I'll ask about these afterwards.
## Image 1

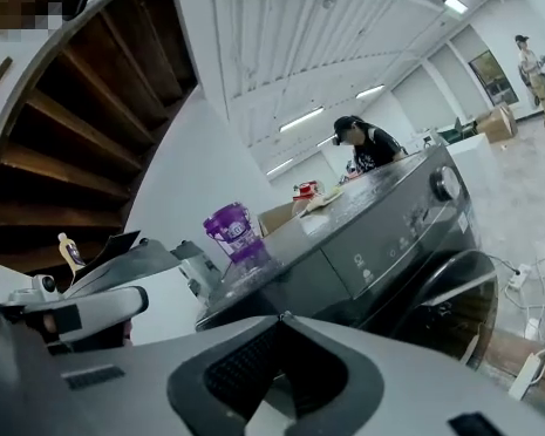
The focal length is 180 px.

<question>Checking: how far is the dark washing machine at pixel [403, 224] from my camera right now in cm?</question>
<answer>23.2</answer>
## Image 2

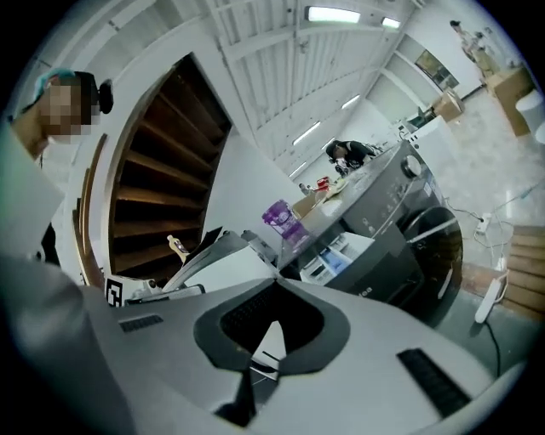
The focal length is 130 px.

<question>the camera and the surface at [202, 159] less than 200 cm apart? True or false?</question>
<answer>true</answer>
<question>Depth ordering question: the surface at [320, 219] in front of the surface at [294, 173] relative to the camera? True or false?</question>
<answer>true</answer>
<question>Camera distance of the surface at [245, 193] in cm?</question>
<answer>171.7</answer>
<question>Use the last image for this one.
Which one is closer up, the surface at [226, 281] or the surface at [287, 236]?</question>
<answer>surface at [226, 281]</answer>
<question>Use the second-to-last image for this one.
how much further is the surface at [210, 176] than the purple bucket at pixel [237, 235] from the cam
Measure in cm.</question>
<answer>101.5</answer>
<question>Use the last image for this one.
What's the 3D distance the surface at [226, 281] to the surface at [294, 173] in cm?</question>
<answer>536.6</answer>
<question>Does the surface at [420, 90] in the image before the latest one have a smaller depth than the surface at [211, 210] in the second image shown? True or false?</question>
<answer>false</answer>
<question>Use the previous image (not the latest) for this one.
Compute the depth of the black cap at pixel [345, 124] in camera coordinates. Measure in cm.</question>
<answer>127.8</answer>
